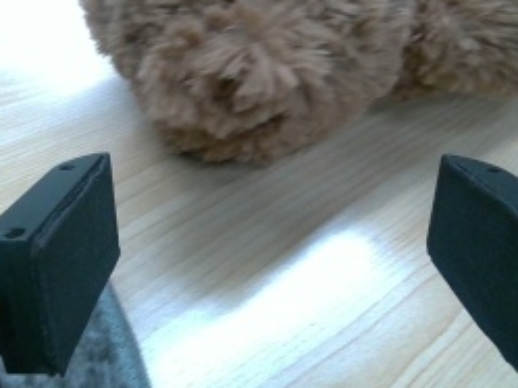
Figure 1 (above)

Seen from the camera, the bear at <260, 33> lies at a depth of 17.2 cm.
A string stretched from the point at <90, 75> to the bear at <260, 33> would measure 13.3 cm.
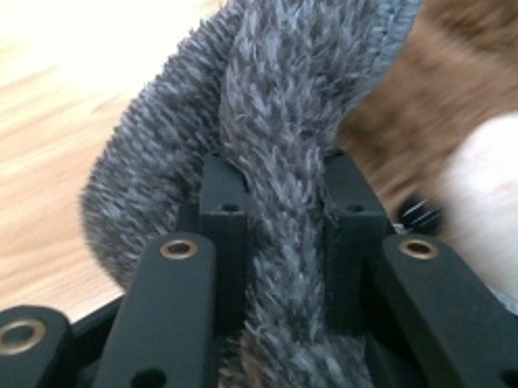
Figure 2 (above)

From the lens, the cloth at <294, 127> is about 9.4 cm away.
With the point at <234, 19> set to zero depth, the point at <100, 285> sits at 8.9 cm.
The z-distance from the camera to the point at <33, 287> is 19.8 cm.
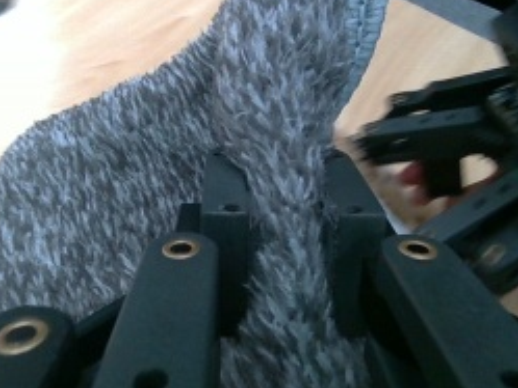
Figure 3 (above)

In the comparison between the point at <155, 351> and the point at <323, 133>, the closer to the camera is the point at <155, 351>.
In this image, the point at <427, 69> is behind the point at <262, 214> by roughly 26.1 cm.
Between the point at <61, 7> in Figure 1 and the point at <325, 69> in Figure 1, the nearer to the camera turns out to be the point at <325, 69> in Figure 1.
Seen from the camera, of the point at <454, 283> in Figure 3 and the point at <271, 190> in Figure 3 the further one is the point at <271, 190> in Figure 3.
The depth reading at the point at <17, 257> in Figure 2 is 20.5 cm.
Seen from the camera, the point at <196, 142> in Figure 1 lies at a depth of 21.1 cm.
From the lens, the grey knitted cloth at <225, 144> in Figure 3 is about 10.3 cm away.
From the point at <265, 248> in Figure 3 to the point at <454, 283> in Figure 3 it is 3.4 cm.
